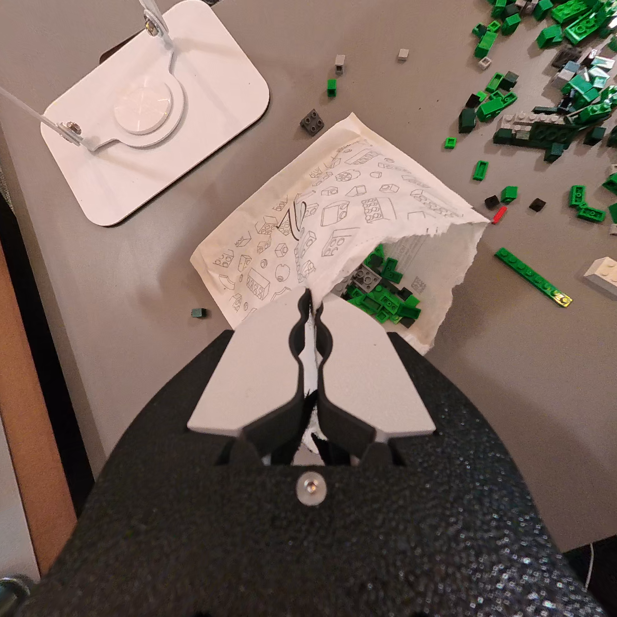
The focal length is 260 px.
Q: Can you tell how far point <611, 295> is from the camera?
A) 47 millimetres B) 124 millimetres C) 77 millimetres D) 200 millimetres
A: D)
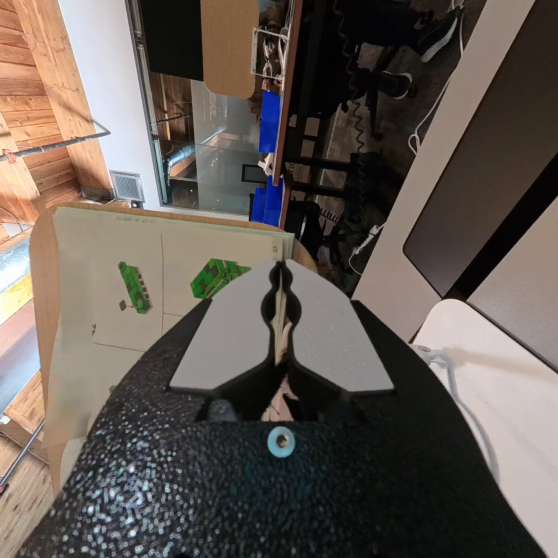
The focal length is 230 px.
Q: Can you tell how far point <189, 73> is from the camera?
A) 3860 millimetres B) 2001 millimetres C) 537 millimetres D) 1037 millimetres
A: D)
